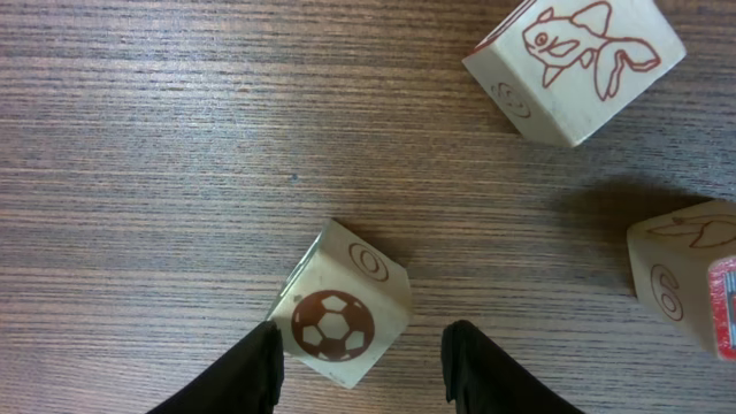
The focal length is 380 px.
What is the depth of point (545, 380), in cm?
13.6
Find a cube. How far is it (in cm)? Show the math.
Location: (340, 311)
Edge pixels: (292, 273), (392, 342)
Size in pixels = sqrt((392 - 292)^2 + (342 - 273)^2) = 121 px
Physical size: about 3.1 cm
Depth = focal length * physical size / size in pixels = 380 * 3.1 / 121 = 9.7 cm
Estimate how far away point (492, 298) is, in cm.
12.8
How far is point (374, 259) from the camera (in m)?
0.11
